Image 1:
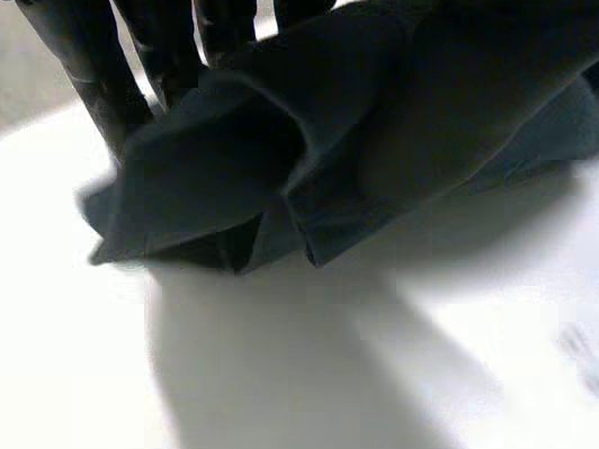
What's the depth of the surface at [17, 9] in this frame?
That's 55.9 cm.

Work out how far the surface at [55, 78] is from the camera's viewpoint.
It's about 61.1 cm away.

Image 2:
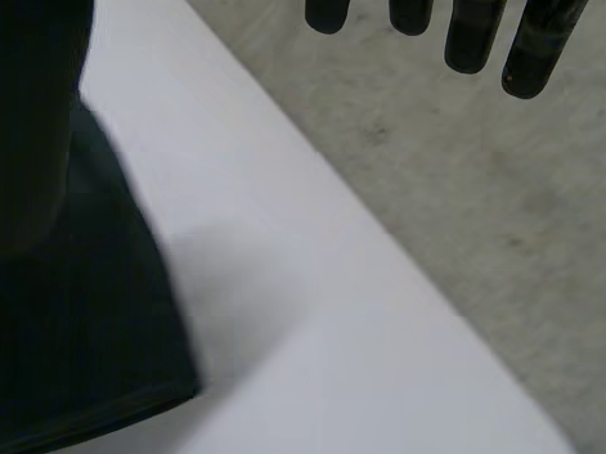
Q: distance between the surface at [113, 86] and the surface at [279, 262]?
Close to 18.9 cm.

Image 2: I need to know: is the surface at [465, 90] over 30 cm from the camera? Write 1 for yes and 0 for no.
1

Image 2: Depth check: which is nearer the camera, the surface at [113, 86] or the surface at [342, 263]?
The surface at [113, 86] is closer to the camera.

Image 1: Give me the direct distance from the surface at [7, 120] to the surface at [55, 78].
That's roughly 9.0 cm.

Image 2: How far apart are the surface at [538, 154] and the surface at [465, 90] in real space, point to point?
About 10.6 cm, straight-line.

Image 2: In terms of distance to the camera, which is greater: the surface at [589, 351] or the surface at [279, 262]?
The surface at [589, 351] is farther.

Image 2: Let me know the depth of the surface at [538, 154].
Roughly 54.7 cm.

